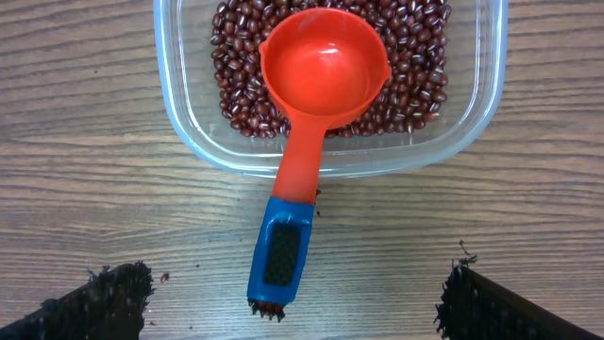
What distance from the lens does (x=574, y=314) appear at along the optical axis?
9.21 inches

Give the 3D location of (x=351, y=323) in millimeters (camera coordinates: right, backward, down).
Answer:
(41, -241, 122)

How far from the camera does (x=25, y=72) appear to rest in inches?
8.55

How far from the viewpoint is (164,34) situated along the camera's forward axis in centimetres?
13.9

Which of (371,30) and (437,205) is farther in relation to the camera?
(437,205)

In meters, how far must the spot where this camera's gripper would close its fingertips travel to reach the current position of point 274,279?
0.043

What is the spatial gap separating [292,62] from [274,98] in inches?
1.17

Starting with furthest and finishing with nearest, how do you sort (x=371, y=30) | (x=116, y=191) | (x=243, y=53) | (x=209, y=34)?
(x=116, y=191) → (x=209, y=34) → (x=243, y=53) → (x=371, y=30)

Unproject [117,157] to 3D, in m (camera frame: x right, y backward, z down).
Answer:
(-0.135, -0.225, -0.008)

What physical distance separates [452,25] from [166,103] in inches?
7.34

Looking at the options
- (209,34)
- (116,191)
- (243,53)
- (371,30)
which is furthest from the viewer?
(116,191)

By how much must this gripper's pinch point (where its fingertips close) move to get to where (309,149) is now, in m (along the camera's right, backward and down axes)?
(0.005, -0.050, -0.044)

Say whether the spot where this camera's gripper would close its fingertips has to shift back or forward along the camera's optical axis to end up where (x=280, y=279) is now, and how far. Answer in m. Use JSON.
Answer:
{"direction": "forward", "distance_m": 0.040}

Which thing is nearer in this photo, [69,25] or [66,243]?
[69,25]

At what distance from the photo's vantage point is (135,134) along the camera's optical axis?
0.728 feet

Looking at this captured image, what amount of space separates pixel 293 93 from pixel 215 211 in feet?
0.374

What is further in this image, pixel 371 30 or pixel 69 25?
pixel 69 25

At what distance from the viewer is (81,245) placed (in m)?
0.238

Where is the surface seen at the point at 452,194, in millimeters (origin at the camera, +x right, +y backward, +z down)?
(111, -222, 18)

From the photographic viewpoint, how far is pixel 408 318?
23.9cm

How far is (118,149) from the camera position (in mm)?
224

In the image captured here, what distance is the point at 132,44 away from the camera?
8.33 inches

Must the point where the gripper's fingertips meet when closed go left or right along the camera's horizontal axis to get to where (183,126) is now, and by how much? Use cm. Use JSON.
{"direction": "left", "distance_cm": 5.5}

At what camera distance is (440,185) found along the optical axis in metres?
0.221

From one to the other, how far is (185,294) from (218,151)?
151mm

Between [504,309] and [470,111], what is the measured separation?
102mm

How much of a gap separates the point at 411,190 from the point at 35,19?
29.0cm
